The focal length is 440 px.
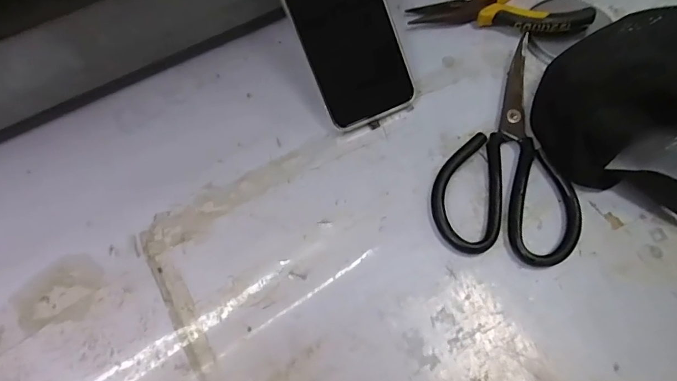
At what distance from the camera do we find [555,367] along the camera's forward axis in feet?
0.931

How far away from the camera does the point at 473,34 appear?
39.4cm

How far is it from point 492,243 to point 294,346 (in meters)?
0.156

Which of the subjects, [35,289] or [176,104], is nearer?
[35,289]

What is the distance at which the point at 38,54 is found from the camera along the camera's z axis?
0.306m

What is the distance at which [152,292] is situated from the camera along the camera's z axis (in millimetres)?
313

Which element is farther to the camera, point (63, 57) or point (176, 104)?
point (176, 104)

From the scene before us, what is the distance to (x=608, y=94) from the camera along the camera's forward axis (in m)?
0.296

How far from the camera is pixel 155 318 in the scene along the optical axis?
0.306 m

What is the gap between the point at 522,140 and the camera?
0.338 meters

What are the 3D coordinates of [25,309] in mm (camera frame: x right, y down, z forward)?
(-216, 82, 310)

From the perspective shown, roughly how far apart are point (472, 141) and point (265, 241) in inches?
6.96

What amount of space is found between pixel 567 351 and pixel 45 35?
409 mm

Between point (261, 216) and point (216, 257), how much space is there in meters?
0.043

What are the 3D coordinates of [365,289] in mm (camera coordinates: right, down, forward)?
(19, 69, 309)

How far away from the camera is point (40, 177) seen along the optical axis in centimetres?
35.0

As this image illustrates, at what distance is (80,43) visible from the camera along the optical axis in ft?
1.032

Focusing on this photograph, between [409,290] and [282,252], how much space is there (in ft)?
0.311

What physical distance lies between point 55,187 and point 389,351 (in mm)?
282

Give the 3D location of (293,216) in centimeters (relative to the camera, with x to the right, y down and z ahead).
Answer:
(-3.3, 1.9, 33.2)

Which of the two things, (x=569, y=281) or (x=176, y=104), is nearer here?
(x=569, y=281)
